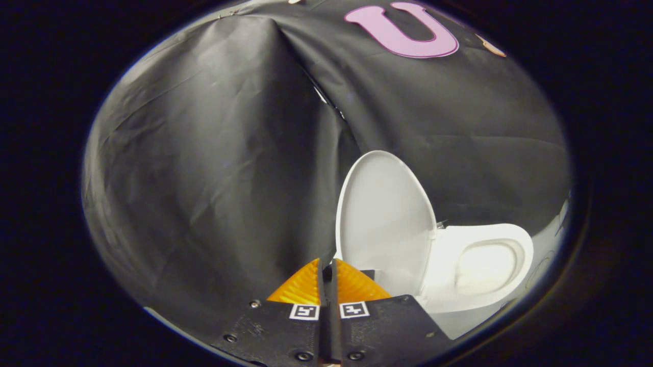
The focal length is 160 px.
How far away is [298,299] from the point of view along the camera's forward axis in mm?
78

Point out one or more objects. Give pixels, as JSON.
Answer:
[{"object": "pale floor strip", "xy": [551, 239]}, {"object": "white toilet lid", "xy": [383, 219]}]
